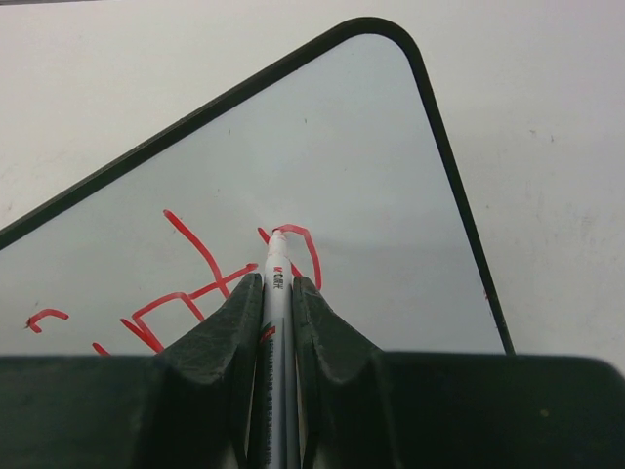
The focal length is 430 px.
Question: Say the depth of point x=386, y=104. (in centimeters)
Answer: The camera is 16.4 cm from point x=386, y=104.

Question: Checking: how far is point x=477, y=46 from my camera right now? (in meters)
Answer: 0.415 m from the camera.

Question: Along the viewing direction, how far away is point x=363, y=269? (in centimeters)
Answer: Somewhere near 19.6 cm.

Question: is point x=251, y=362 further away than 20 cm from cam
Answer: no

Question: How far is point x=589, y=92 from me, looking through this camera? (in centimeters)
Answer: That's 38.6 cm.

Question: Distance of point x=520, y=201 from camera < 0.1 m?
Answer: no

